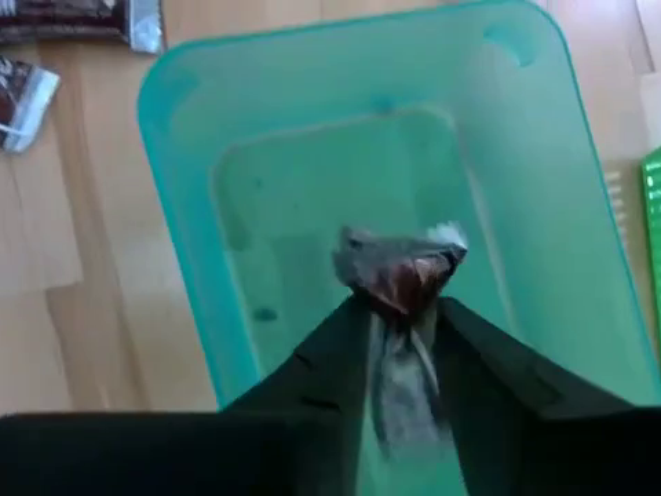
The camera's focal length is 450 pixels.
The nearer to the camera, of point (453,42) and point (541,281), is point (453,42).
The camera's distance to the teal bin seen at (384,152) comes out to 188mm.
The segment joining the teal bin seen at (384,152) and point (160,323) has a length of 111mm.
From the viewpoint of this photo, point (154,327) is 171mm away.
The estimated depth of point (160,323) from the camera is 172mm.
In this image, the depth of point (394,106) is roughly 188mm.
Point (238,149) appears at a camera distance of 179mm.
